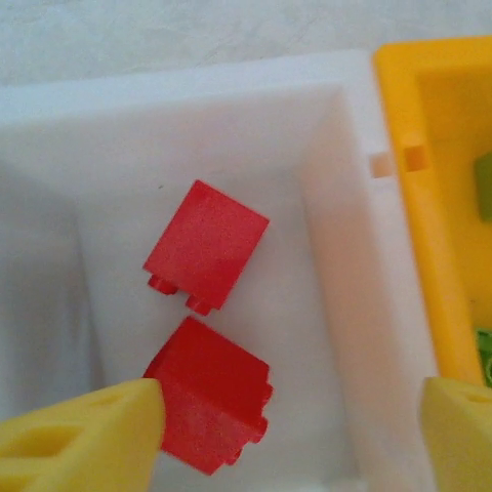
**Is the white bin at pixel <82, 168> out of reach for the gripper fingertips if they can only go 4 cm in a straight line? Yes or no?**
yes

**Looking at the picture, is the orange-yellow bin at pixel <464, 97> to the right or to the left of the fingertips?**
right

